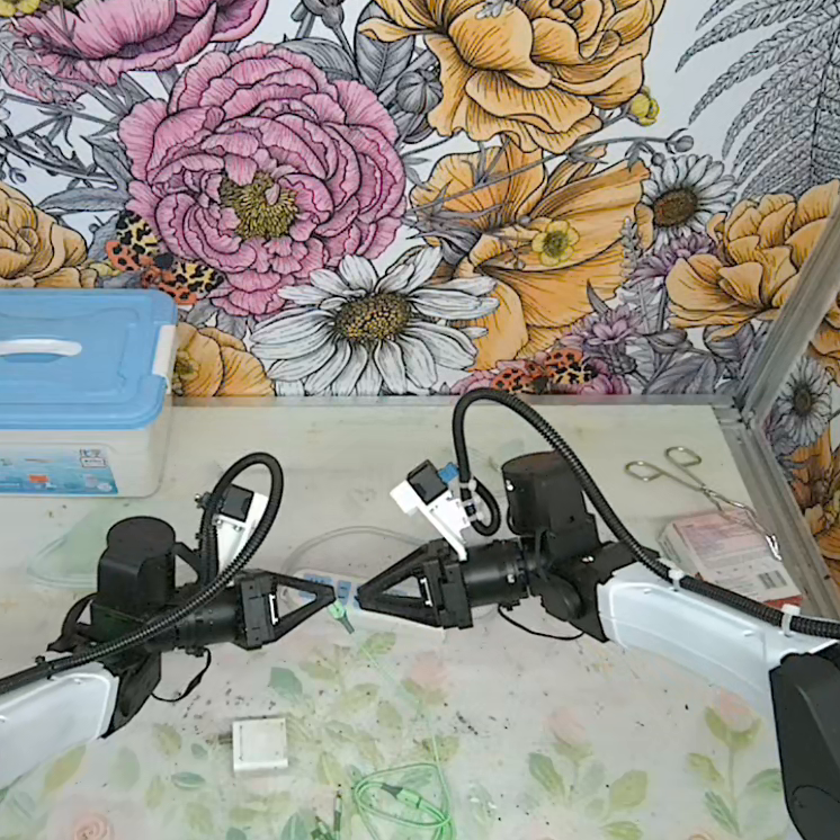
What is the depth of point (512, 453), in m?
1.19
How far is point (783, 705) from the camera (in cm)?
49.5
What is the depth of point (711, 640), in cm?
57.2
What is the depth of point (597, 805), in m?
0.87
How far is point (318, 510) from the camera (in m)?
1.12
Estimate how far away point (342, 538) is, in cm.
108.8
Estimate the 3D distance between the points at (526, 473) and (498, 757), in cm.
34.0
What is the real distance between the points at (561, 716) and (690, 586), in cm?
37.3
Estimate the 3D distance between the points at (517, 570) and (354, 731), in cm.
28.4
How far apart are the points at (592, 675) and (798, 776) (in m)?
0.47
